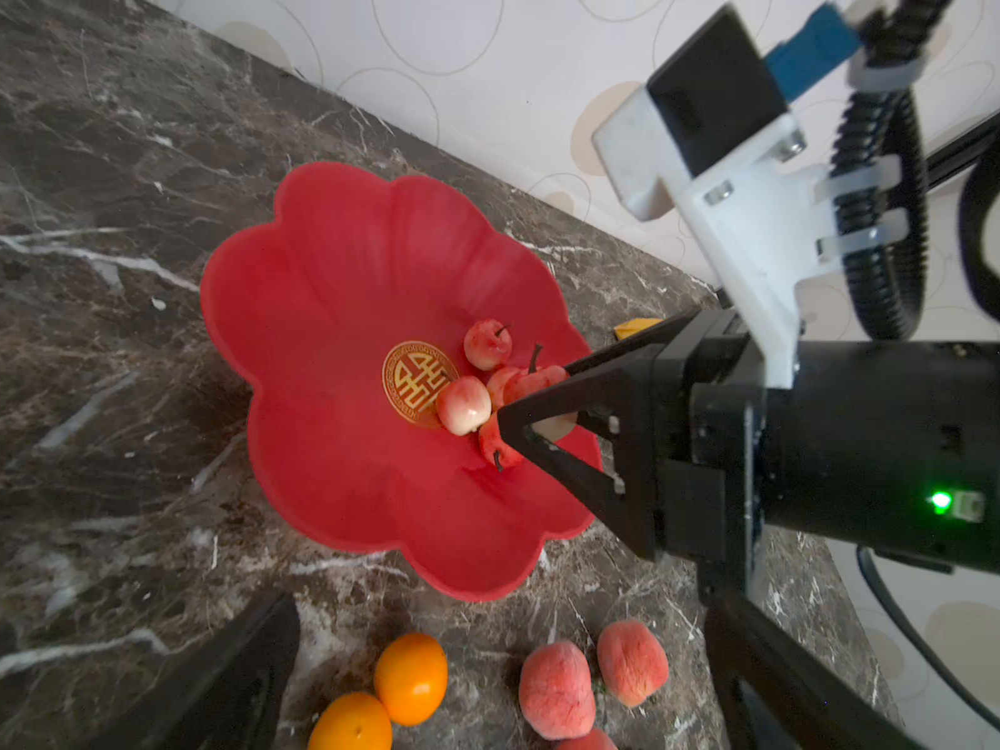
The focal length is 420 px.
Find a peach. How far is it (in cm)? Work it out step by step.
Location: (557, 701)
Opposite edges: (519, 698), (591, 685)
Apparent span = √((591 - 519)² + (698 - 685)²) = 73 px
Real span ≈ 3.9 cm
Distance from the camera = focal length × real span / apparent span = 420 × 3.9 / 73 = 22.4 cm
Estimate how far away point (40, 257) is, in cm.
19.1
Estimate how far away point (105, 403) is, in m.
0.184
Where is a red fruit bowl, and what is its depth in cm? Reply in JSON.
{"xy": [345, 295], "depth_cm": 27.0}
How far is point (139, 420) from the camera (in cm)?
18.8
